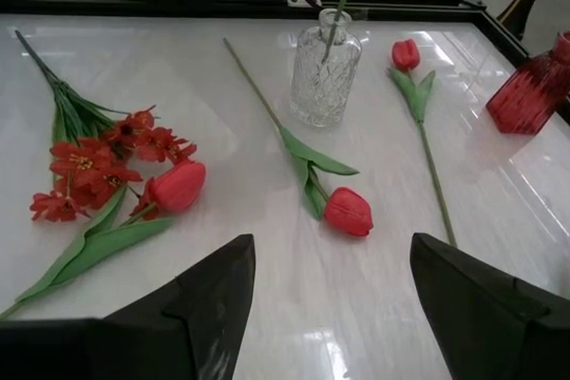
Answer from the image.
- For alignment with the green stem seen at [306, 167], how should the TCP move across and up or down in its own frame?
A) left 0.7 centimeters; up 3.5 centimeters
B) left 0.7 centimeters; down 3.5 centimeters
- B
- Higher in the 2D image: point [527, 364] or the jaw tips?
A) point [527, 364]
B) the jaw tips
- B
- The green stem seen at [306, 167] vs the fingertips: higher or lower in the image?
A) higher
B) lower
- A
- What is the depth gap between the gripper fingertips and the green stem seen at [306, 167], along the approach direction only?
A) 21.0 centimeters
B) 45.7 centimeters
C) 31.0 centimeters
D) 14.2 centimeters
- A
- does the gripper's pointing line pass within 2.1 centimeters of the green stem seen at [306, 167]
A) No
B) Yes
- A
